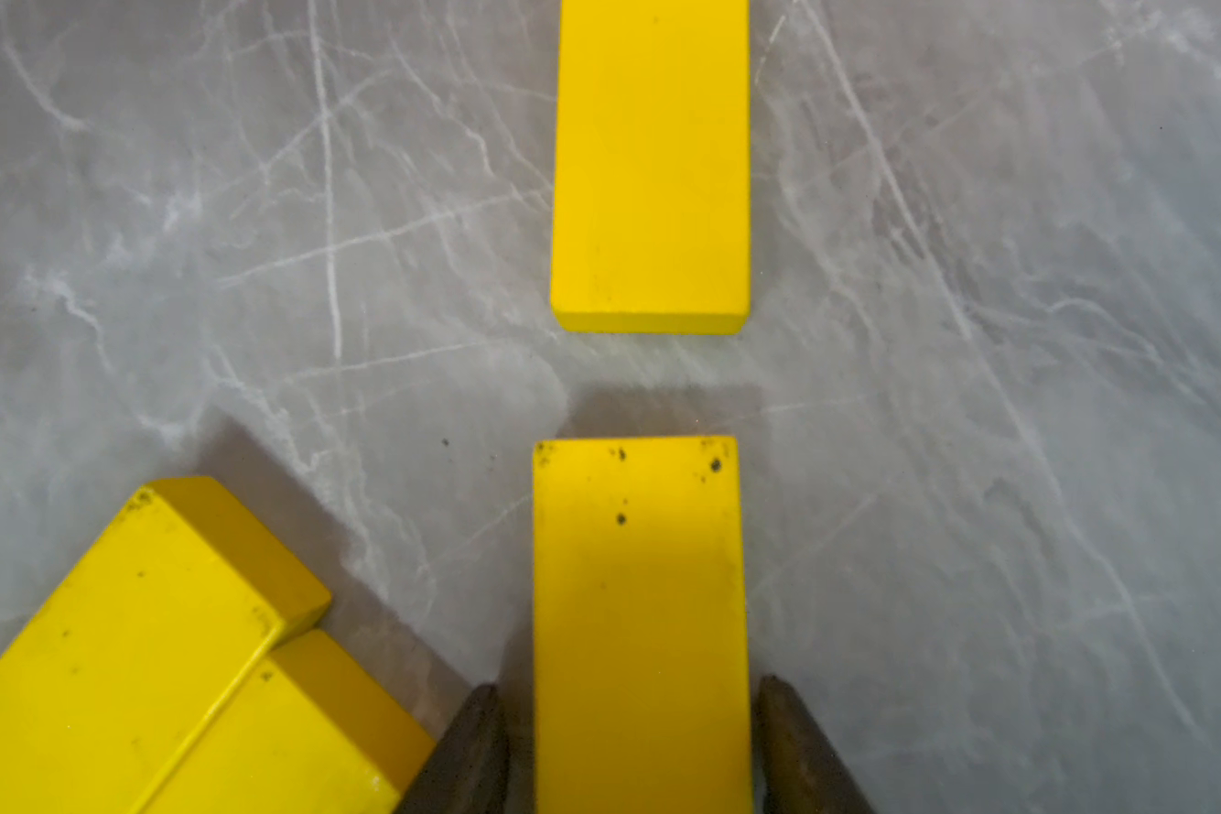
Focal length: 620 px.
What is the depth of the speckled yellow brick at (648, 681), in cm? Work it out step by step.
True size: about 3.2 cm
Opposite edges: (533, 686), (749, 678)
Size in pixels = sqrt((749 - 533)^2 + (686 - 678)^2) = 216 px
Depth = focal length * true size / size in pixels = 620 * 3.2 / 216 = 9.2 cm
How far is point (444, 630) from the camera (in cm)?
10.2
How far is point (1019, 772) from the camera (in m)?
0.097
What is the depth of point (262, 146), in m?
0.115
